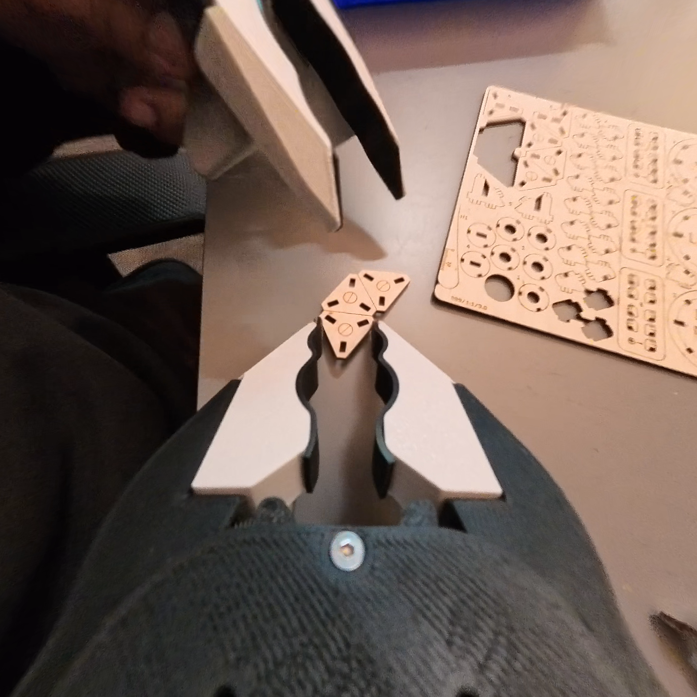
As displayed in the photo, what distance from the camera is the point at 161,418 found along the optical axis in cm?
16.8

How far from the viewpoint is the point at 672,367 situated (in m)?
0.158

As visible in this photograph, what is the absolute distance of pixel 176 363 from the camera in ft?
0.712

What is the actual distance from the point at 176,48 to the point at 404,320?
0.142 meters

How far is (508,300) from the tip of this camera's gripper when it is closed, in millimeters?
94

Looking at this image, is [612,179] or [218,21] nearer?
[218,21]

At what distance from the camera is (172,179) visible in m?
0.235

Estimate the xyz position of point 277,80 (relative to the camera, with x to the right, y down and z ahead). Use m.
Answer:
(-0.021, -0.081, 0.088)

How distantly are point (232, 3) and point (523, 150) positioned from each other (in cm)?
19.7

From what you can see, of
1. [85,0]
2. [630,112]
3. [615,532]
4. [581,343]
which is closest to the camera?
[85,0]

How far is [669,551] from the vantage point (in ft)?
0.440

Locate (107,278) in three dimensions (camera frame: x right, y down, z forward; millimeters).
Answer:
(-246, -71, 298)

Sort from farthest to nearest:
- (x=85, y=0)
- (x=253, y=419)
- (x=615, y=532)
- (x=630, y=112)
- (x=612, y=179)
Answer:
(x=630, y=112) → (x=612, y=179) → (x=615, y=532) → (x=85, y=0) → (x=253, y=419)

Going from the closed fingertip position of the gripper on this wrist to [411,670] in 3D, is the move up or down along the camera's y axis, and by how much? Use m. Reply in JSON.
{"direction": "down", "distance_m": 0.057}

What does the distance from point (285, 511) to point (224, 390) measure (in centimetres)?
4.5

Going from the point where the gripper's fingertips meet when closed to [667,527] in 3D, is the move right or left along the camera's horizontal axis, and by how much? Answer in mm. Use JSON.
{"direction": "right", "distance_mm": 149}

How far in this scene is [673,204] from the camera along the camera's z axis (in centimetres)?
19.1

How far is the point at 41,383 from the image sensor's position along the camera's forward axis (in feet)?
0.454

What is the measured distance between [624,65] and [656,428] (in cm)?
28.0

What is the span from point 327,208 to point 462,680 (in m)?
0.115

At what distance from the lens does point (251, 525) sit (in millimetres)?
63

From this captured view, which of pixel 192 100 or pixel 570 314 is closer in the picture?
pixel 192 100

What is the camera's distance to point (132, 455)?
146mm

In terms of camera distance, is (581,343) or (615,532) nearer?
(615,532)

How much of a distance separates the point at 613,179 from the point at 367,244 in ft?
0.570

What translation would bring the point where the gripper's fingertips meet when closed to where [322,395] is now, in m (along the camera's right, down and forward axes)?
(-0.013, 0.039, -0.001)

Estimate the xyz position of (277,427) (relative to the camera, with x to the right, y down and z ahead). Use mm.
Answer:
(-19, 21, 77)
